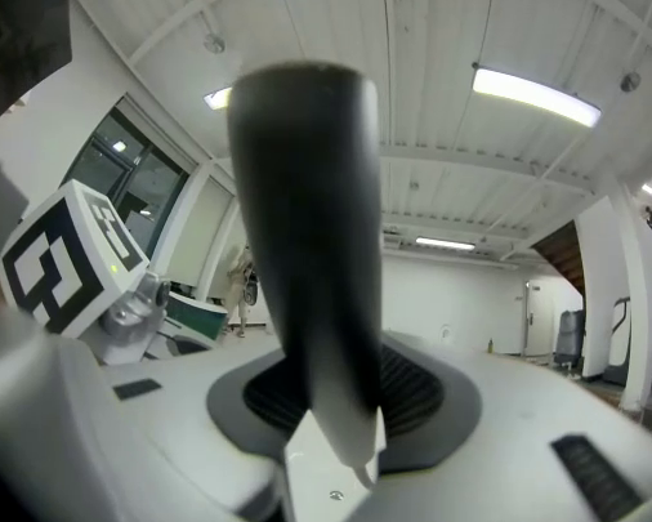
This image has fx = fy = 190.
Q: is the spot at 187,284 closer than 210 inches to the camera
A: Yes.
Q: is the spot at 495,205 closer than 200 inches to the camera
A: Yes.
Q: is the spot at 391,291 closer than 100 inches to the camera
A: No.
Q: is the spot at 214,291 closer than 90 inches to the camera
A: No.
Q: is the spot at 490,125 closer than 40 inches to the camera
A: No.
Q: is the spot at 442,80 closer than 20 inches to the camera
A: No.
